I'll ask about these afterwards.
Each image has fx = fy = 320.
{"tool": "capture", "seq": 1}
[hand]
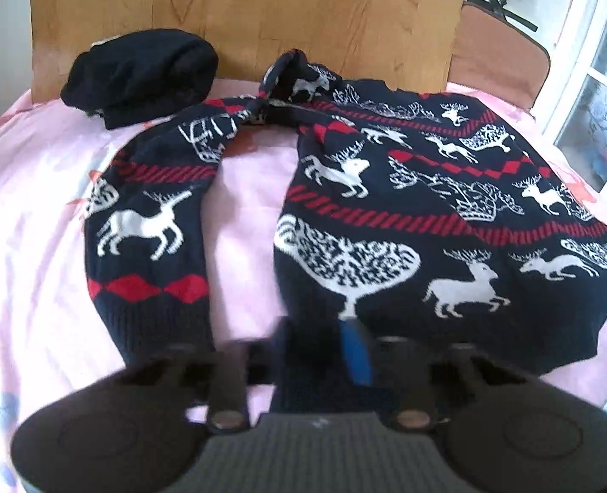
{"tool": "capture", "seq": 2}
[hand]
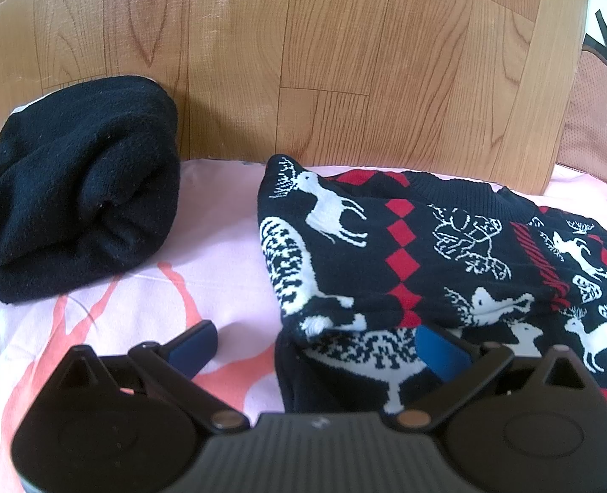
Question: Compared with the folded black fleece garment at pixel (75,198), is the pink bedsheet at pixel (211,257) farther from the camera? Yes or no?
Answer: yes

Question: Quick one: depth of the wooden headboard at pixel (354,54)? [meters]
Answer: 0.251

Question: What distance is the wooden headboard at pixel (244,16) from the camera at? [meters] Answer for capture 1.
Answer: 0.393

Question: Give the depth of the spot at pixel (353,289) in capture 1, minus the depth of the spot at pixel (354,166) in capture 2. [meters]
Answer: -0.146

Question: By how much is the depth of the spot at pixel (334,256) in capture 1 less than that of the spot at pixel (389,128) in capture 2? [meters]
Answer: 0.107

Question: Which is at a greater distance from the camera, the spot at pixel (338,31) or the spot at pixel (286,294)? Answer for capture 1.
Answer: spot at pixel (338,31)

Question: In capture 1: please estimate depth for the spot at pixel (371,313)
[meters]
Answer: 0.168

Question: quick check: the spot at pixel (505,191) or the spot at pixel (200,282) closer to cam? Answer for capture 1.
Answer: spot at pixel (200,282)

